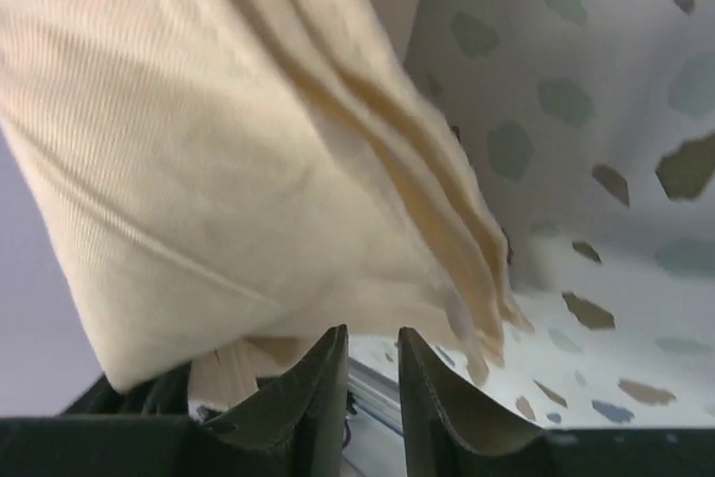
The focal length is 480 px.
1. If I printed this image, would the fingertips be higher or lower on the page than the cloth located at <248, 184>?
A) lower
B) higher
A)
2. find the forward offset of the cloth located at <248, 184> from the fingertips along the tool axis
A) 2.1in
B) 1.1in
B)
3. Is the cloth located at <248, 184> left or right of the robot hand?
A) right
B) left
B)
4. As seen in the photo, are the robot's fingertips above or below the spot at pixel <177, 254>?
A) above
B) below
B)
